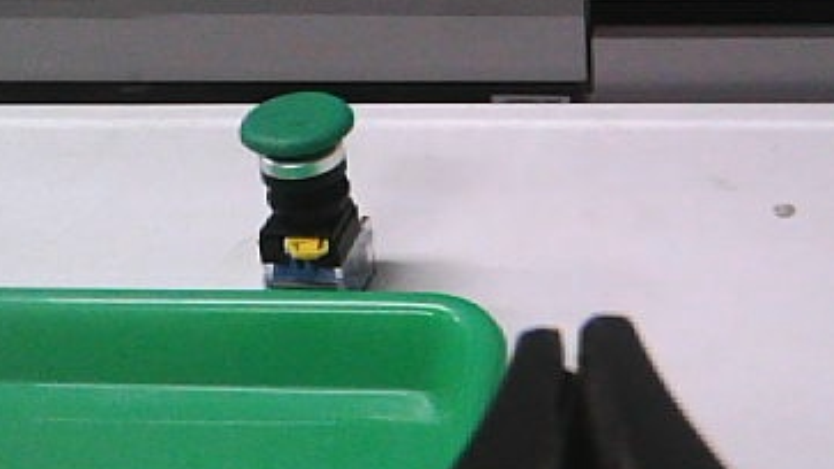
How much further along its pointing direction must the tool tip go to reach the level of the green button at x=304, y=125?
Around 261 mm forward.
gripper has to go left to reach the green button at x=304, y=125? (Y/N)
Y
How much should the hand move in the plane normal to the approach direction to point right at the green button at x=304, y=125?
It's 92 mm left and 72 mm down.
